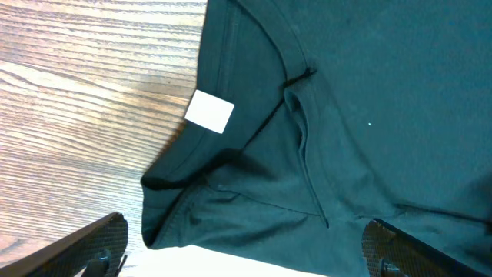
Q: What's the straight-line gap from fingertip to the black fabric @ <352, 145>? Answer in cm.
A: Roughly 17.8 cm
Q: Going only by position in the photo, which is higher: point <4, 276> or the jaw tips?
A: The jaw tips
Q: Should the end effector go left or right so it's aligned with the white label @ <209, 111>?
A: Left
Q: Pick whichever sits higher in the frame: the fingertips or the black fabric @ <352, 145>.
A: The black fabric @ <352, 145>
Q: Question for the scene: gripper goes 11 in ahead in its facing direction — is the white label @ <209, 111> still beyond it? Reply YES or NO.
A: NO
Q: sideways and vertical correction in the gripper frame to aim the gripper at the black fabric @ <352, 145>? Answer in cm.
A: Right: 10.1 cm / down: 3.8 cm
